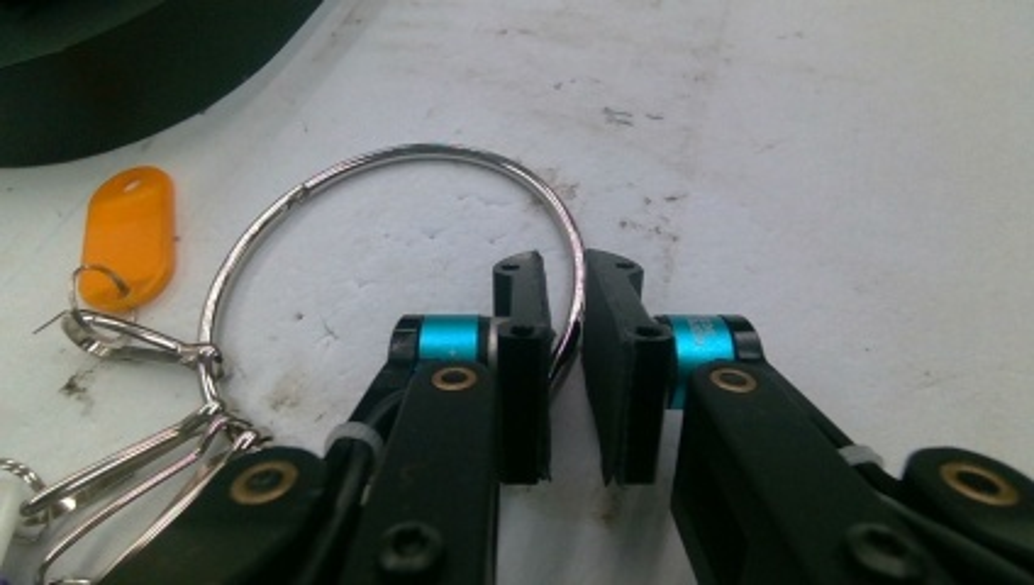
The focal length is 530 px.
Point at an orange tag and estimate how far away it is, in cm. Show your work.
Position in the image: (125, 237)
Edge pixels: (85, 235), (173, 243)
Apparent span = sqrt((173 - 85)^2 + (243 - 235)^2) = 88 px
Physical span: about 2.4 cm
Distance from the camera = focal length * physical span / apparent span = 530 * 2.4 / 88 = 14.5 cm
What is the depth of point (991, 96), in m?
0.13
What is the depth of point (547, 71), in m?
0.15
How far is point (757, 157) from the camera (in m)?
0.13
